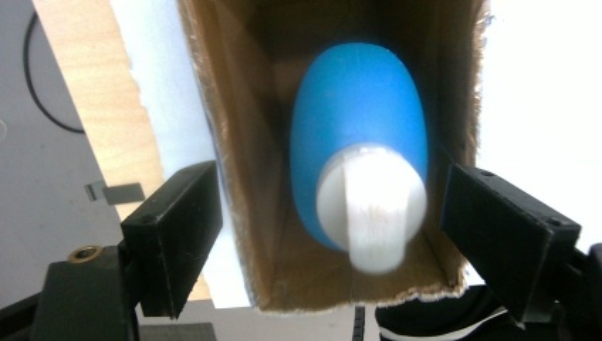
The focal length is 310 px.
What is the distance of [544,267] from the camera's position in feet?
0.212

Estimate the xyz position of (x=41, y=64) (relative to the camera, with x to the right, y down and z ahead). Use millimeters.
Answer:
(-803, -328, 949)

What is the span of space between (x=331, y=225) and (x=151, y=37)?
0.264 metres

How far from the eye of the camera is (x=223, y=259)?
334 mm

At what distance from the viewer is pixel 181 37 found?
26.8 centimetres

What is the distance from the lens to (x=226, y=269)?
338 millimetres

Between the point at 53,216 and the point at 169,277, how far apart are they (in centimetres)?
138.8

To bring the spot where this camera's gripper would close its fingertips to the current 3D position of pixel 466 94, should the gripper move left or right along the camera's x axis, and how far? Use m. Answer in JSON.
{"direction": "right", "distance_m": 0.049}

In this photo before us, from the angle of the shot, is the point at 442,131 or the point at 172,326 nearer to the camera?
the point at 442,131

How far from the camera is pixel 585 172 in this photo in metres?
0.278

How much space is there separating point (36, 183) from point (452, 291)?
1392mm

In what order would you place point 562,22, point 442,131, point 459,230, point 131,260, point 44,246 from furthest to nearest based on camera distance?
point 44,246, point 562,22, point 442,131, point 459,230, point 131,260

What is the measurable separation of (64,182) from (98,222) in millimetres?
181

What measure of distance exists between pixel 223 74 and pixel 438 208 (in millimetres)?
112

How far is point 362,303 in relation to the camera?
0.141 metres

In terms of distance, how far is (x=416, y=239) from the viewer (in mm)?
161

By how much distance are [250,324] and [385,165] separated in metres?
1.292

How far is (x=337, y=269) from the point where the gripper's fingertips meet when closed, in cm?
6.9

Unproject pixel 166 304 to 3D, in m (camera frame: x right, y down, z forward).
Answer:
(-0.032, 0.033, 0.074)

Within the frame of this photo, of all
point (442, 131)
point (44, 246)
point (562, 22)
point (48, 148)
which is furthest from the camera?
point (44, 246)

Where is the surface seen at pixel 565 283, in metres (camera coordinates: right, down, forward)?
(0.055, 0.023, 0.063)

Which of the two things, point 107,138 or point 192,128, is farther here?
point 107,138

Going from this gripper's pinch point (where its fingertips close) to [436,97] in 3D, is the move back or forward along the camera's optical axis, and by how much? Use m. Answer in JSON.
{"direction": "forward", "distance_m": 0.024}

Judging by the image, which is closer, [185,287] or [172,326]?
[185,287]

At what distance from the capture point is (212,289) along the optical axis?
1.151ft

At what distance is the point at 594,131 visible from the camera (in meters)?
0.266

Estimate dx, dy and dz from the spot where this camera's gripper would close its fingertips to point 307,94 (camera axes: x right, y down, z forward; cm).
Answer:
(-0.8, -3.4, 0.1)
